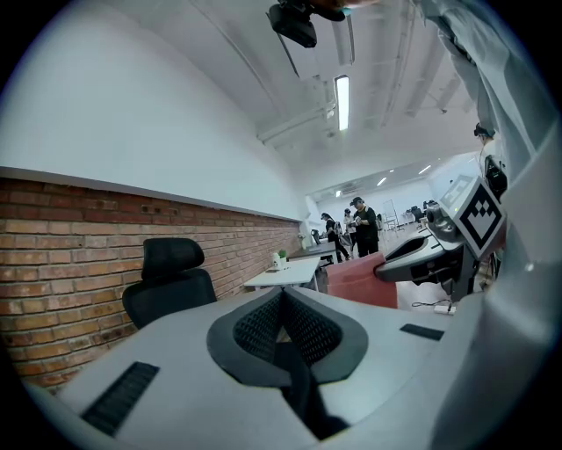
From where this photo was taken, how far away is the spot at pixel (219, 163) (m)? Answer in a sentence. The z-distance from the camera to the spot at pixel (219, 163) is 1.16m.
what depth is the spot at pixel (336, 179) at
Give it in m. Answer in a sentence. In camera coordinates, the spot at pixel (336, 179) has a depth of 3.38m.
Which of the spot at pixel (314, 115) and the spot at pixel (180, 307) is at the front, depth-wise? Answer in a sentence. Of the spot at pixel (314, 115) and the spot at pixel (180, 307), the camera is closer to the spot at pixel (180, 307).
Say the depth of the spot at pixel (320, 158). Give it in m. Answer in a sentence. Looking through the camera, the spot at pixel (320, 158) is about 3.51m away.
How far does the spot at pixel (231, 190) lie from the point of view of this shot (m)? Answer in a sentence. The spot at pixel (231, 190) has a depth from the camera of 1.23m.
Compute the norm of the vector from the spot at pixel (336, 179) to the spot at pixel (320, 158). Give it in m. Answer in a sentence. A straight line from the spot at pixel (336, 179) to the spot at pixel (320, 158) would be 0.78m long.
